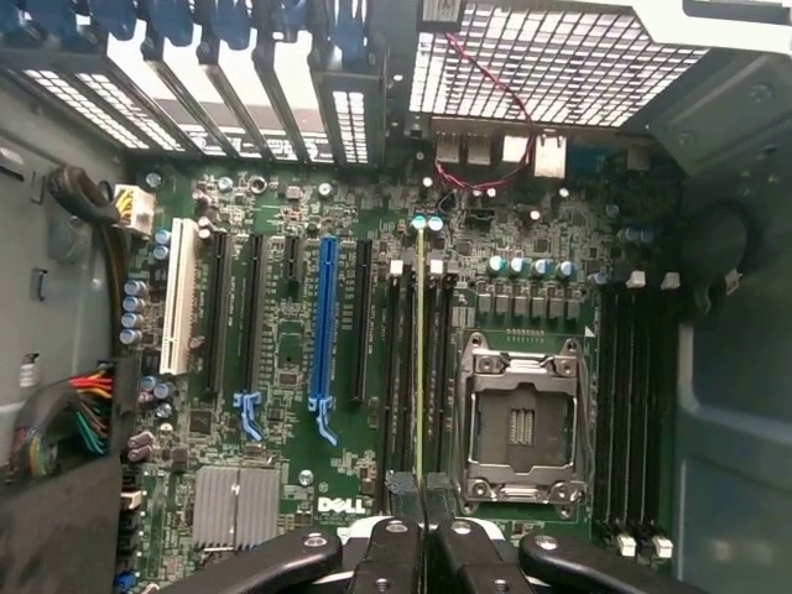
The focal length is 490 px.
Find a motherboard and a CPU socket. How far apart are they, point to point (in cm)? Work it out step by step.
Motherboard: at (339, 333), depth ≈ 28.1 cm
CPU socket: at (521, 411), depth ≈ 27.9 cm
Gap across the image ≈ 11.3 cm
Depth gap = 28.1 - 27.9 = 0.2 cm
Distance = sqrt(gap across the image^2 + depth gap^2) = sqrt(11.3^2 + 0.2^2) = 11.3 cm
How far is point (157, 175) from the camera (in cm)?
28.3
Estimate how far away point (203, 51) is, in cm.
17.6
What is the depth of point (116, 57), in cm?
18.0
